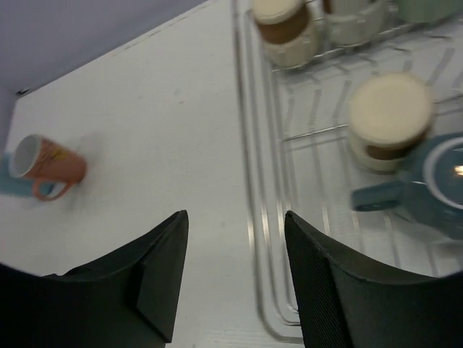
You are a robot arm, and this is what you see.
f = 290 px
Which one's nearer to the gripper jaws — the cream-topped cup at pixel (390, 117) or the rack at pixel (253, 240)? -> the cream-topped cup
Could you estimate how far the grey-teal cup at pixel (434, 185) is from the camera? Round it. -> approximately 7 in
Sideways move to line up with the grey-teal cup at pixel (434, 185), please. Round it. -> 5 in to the right
